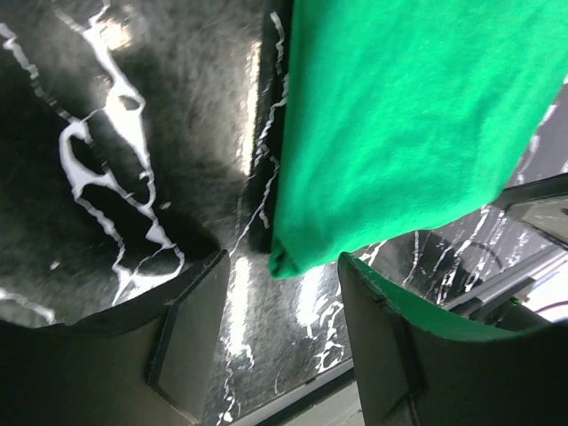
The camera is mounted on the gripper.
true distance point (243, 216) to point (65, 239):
7 cm
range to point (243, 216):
15 cm
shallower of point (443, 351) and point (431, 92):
point (443, 351)
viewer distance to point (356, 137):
15 cm
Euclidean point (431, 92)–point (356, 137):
5 cm
